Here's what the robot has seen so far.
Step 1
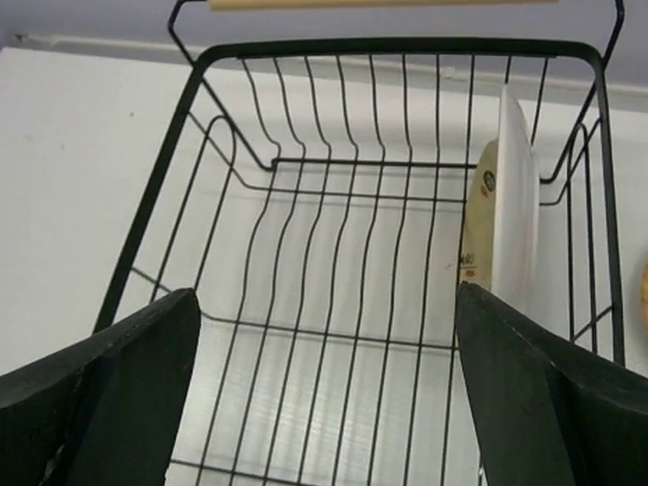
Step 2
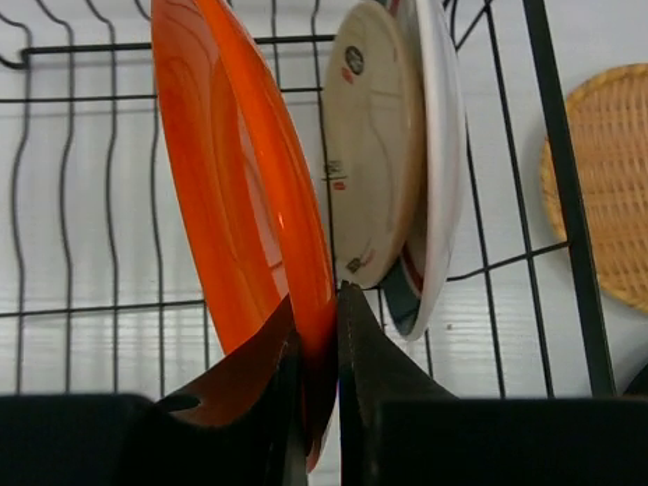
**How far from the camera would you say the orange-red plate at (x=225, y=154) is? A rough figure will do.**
0.19 meters

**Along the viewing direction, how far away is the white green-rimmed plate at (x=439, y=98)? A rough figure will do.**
0.18 meters

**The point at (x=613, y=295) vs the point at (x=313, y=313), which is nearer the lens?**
the point at (x=313, y=313)

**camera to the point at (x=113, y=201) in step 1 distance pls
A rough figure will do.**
0.59 meters

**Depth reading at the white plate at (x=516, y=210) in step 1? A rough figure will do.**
0.29 meters

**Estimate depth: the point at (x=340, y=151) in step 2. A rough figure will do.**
0.34 meters

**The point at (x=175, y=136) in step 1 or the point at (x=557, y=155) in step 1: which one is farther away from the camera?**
the point at (x=557, y=155) in step 1

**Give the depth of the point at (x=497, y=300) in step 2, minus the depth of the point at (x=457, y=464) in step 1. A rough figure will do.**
-0.06 meters

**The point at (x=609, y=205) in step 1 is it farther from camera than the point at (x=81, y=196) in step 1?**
no

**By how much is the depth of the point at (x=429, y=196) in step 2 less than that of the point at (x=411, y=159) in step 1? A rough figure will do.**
0.35 meters

